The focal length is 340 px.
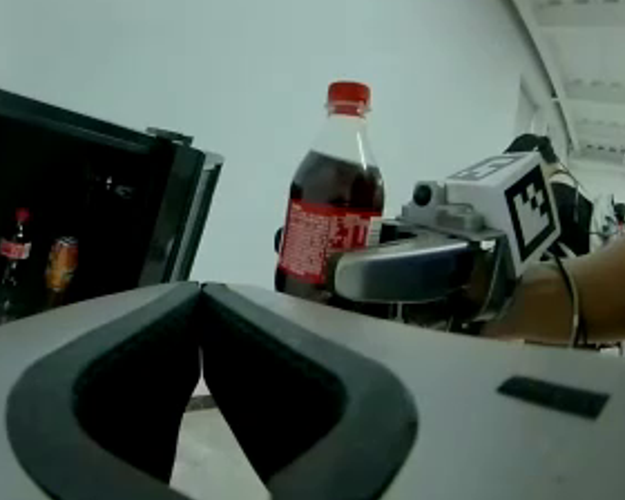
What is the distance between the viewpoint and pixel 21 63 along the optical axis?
0.46 m

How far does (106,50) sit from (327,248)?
0.75m

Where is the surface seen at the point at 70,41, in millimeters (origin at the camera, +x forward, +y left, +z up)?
(513, 525, 445)

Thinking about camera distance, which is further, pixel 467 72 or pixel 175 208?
pixel 467 72

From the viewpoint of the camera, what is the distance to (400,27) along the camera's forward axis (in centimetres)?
130.4

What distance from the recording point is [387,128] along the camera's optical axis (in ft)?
4.68

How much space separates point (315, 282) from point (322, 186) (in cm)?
5.5

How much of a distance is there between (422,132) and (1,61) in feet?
5.66

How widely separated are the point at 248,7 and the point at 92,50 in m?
0.48

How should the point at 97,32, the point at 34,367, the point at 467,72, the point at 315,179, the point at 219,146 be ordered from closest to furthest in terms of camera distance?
the point at 34,367
the point at 315,179
the point at 97,32
the point at 219,146
the point at 467,72

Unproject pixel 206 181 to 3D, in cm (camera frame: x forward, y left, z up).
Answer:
(75.7, 24.2, 15.2)

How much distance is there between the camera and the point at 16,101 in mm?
275

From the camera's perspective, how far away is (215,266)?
1.06m

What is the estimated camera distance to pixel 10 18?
15.64 inches

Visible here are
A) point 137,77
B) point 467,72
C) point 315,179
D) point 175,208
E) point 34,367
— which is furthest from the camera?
point 467,72

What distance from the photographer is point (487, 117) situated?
221.7cm

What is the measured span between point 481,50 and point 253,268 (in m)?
1.96

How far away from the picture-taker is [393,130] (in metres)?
1.47

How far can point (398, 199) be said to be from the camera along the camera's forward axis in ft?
5.45

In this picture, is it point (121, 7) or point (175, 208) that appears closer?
point (175, 208)

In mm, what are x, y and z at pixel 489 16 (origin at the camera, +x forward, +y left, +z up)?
(1953, -1320, 1404)

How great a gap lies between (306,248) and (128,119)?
71.9 cm

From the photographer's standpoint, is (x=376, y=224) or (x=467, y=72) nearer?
(x=376, y=224)
